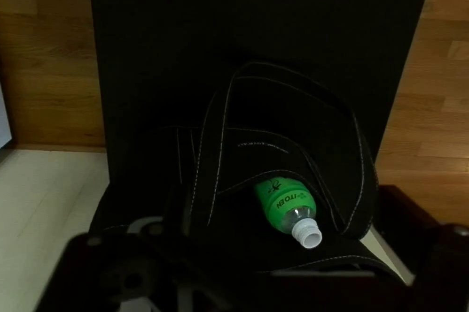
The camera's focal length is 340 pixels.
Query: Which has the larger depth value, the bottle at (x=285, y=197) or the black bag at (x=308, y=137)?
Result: The black bag.
